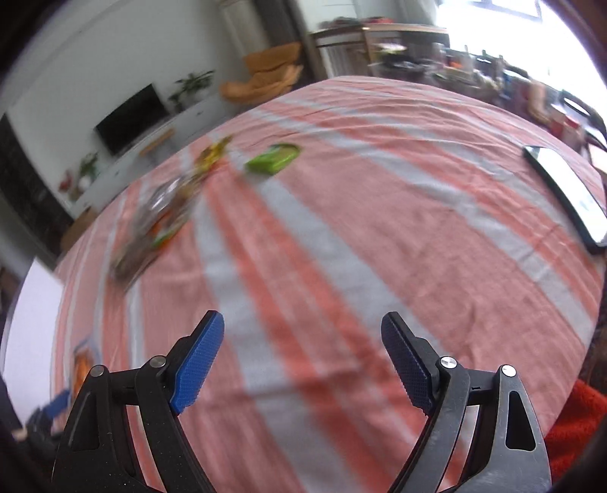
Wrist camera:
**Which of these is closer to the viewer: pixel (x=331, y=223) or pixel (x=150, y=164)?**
pixel (x=331, y=223)

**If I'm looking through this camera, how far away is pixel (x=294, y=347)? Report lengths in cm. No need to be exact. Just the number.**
13

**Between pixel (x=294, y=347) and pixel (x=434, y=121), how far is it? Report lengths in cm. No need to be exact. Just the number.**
33

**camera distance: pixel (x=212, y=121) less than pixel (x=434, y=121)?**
nope

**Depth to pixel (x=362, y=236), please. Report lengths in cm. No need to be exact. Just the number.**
17

